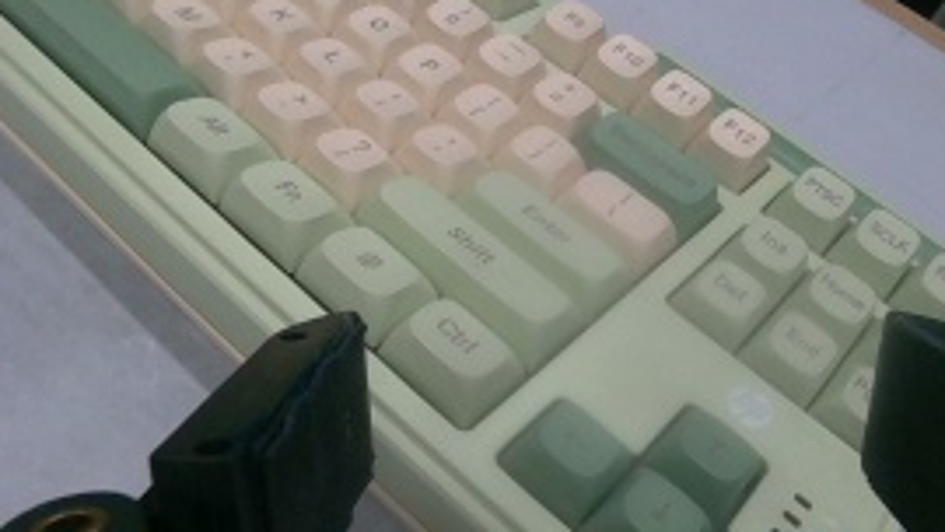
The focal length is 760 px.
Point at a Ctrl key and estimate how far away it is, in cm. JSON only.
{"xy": [442, 351], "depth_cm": 13.9}
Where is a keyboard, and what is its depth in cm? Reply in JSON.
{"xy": [351, 124], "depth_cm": 17.5}
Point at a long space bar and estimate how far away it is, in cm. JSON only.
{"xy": [113, 61], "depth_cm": 16.2}
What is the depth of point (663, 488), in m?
0.133
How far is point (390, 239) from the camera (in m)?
0.157
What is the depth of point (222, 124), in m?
0.159
